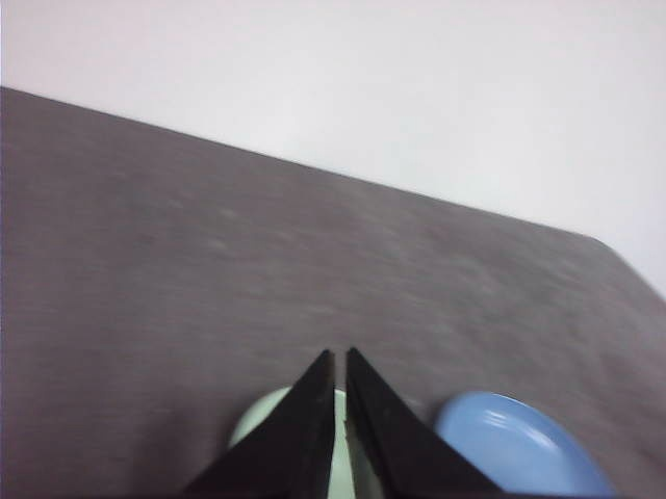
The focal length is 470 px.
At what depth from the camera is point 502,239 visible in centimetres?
91.3

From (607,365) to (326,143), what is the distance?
556 millimetres

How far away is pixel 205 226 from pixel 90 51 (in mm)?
293

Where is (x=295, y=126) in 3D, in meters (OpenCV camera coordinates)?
(-0.075, -0.202, 0.771)

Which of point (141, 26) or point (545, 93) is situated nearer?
point (141, 26)

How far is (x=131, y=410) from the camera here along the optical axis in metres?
0.355

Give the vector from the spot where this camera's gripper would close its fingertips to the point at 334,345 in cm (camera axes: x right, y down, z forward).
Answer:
(-0.8, 7.1, 37.3)

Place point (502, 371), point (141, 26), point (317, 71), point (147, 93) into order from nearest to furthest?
point (502, 371) → point (141, 26) → point (147, 93) → point (317, 71)

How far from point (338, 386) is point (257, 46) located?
49.3 cm

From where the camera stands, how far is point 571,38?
0.800 m

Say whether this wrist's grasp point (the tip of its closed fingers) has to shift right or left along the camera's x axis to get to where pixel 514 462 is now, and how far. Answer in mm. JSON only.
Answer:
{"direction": "right", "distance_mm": 169}

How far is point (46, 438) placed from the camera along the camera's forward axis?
31.6cm

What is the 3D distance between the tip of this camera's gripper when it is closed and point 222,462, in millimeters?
52

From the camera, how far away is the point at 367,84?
0.759 metres

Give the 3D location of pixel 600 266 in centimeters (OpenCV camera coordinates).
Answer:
(56.0, 3.6, 102.2)

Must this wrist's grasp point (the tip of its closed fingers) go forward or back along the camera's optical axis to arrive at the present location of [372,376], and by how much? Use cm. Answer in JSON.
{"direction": "back", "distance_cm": 1.8}

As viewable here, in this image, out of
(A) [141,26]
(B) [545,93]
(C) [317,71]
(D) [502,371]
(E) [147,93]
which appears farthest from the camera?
(B) [545,93]

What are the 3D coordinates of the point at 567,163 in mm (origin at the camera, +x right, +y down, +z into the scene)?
(463, -177, 971)

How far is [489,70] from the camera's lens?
2.620ft

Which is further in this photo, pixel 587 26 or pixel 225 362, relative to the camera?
pixel 587 26

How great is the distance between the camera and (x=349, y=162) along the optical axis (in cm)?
84.1

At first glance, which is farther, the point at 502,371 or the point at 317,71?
the point at 317,71

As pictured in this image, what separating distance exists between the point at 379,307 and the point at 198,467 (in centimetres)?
29.6

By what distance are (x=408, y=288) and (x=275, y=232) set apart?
0.641 feet

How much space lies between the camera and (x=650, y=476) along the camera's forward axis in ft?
1.777

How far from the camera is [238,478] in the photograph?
0.230ft

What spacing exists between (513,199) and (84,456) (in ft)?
2.955
